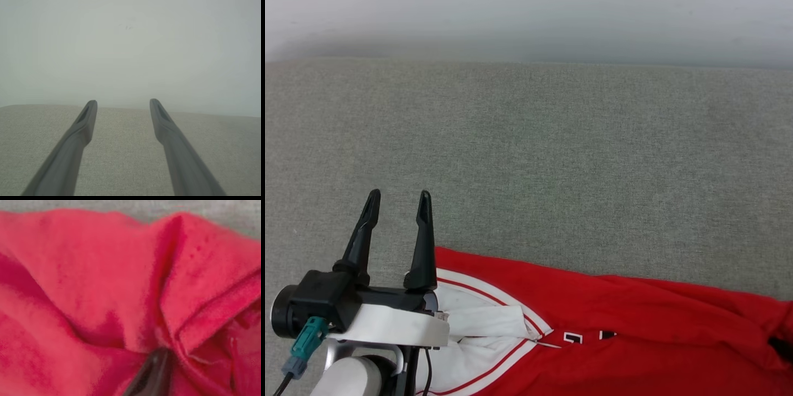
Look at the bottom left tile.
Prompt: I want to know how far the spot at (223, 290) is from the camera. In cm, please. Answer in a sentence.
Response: The distance from the camera to the spot at (223, 290) is 7.8 cm.

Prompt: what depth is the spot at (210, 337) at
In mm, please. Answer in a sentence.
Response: From the viewpoint of this photo, the spot at (210, 337) is 89 mm away.

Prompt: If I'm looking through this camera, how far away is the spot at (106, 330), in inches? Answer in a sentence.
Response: Looking through the camera, the spot at (106, 330) is about 4.3 in away.

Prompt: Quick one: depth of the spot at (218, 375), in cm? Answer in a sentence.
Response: The z-distance from the camera to the spot at (218, 375) is 8.8 cm.

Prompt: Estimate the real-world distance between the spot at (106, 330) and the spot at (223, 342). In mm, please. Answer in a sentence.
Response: In the real scene, the spot at (106, 330) and the spot at (223, 342) are separated by 42 mm, point to point.

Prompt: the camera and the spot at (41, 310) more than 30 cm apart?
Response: Nope

